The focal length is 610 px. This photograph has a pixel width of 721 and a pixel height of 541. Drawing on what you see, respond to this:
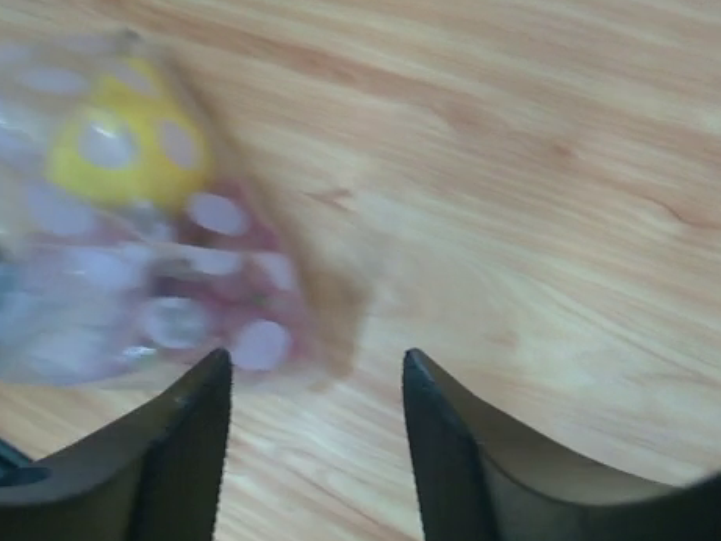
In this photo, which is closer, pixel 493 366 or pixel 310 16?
pixel 493 366

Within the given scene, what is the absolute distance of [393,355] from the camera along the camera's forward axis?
0.958 feet

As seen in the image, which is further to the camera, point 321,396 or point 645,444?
point 321,396

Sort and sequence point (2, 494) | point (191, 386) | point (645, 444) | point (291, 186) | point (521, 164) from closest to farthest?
1. point (2, 494)
2. point (191, 386)
3. point (645, 444)
4. point (521, 164)
5. point (291, 186)

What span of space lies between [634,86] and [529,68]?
47 mm

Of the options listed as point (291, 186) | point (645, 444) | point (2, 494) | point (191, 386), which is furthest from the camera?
point (291, 186)

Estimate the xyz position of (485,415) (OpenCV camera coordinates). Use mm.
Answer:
(20, 24, 100)

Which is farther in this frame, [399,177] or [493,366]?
[399,177]

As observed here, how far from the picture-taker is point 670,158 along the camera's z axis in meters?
0.27

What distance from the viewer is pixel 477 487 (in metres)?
0.08

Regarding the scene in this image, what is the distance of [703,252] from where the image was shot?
10.45 inches

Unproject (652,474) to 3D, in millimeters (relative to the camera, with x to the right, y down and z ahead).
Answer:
(123, 86, 259)

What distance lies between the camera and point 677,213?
0.885ft

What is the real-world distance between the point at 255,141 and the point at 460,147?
108mm

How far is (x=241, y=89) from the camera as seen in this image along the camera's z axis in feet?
1.08

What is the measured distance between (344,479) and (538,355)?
0.355 ft

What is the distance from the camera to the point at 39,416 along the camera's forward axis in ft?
1.11

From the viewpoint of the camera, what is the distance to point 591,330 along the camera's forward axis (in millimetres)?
272

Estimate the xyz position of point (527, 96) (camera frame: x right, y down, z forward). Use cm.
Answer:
(7.9, -8.2, 29.2)

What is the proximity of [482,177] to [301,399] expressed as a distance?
0.14m

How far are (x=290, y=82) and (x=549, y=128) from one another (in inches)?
5.32

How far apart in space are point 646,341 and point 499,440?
206 mm

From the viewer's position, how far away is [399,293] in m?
0.29
